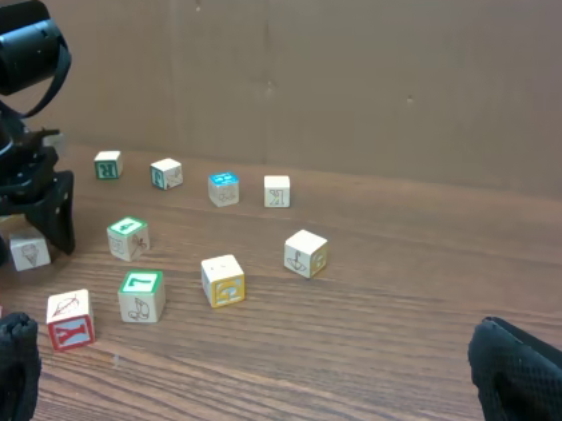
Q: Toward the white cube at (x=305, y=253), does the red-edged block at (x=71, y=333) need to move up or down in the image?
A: up
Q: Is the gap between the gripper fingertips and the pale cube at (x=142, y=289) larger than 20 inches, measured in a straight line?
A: nope
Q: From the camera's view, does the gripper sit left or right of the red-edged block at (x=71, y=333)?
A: right
